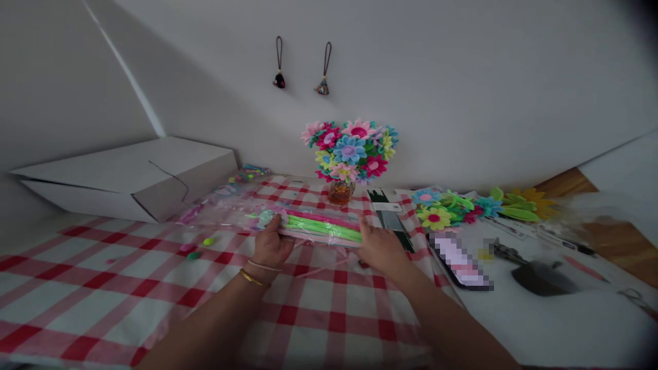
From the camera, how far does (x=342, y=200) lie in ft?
1.80

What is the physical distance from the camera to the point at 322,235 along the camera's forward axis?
0.31m

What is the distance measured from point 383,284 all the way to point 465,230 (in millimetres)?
392

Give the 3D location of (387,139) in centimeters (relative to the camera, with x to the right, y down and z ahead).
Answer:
(13.6, -15.3, 39.6)

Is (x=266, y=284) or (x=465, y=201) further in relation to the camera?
(x=465, y=201)

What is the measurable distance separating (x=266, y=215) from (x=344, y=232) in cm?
17.3

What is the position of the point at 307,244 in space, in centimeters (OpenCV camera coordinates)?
(-6.1, 19.6, 40.8)

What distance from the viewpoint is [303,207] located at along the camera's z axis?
539 millimetres

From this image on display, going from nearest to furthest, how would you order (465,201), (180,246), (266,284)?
1. (266,284)
2. (180,246)
3. (465,201)

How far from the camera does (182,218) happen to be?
0.37m

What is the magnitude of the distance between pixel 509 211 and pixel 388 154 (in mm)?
614

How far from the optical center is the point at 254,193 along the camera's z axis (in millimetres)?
553

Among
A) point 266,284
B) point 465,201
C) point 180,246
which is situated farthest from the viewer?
point 465,201

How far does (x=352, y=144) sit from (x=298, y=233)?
276 millimetres

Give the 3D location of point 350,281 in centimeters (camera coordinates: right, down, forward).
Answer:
(3.9, 26.5, 33.6)

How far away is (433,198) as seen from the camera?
0.47m

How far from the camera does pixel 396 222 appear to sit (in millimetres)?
530

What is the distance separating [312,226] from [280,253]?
81 mm

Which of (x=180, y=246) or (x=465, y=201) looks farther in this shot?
(x=465, y=201)

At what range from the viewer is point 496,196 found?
0.66 m

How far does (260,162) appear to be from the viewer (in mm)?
688

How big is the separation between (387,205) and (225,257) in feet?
1.72
